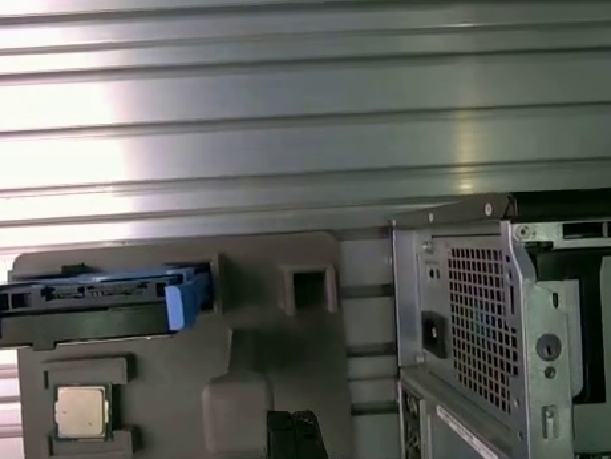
- the surface at column 13, row 168 distance from lens (inches): 13.4
- the surface at column 396, row 165 observed depth (inches): 14.6
- depth of the surface at column 136, row 402 (inches): 13.3
- nearer item, the surface at column 68, row 414 vs the surface at column 581, row 87: surface at column 68, row 414
- sensor-to-surface at column 357, row 260 distance (inches): 14.4
- the surface at column 581, row 87 distance from the surface at column 13, row 168 (inches): 15.7
